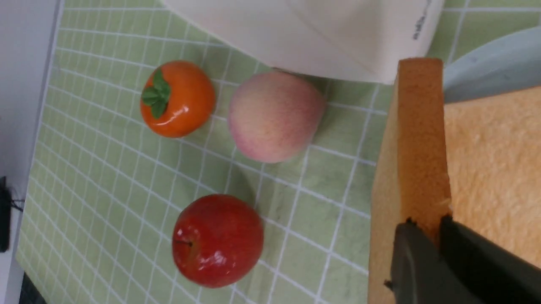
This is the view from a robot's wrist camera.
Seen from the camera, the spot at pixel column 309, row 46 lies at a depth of 23 centimetres.
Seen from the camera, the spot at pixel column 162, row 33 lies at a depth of 54 centimetres.
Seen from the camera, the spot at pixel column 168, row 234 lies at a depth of 48 centimetres.
